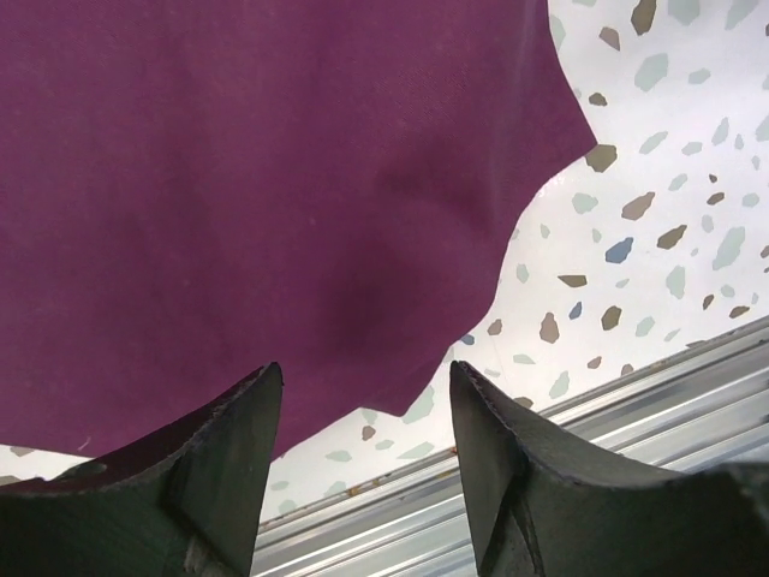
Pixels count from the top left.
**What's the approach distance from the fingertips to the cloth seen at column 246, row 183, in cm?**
About 7.1 centimetres along the axis.

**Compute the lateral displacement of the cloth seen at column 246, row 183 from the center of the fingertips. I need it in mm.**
From here, 47 millimetres left.

